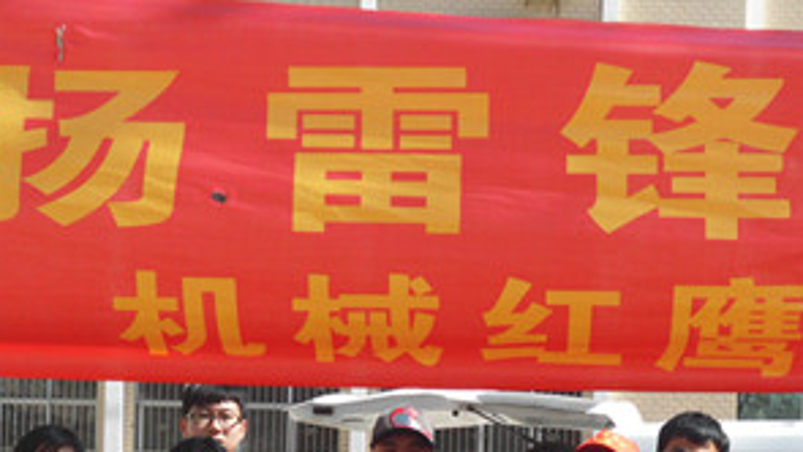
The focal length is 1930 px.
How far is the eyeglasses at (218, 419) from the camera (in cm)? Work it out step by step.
Endpoints: (181, 425), (246, 419)
Physical span ≈ 17.7 cm
Apparent span = √((246 - 181)² + (425 - 419)²) = 65 px
Distance = focal length · physical span / apparent span = 1930 · 17.7 / 65 = 525.6 cm
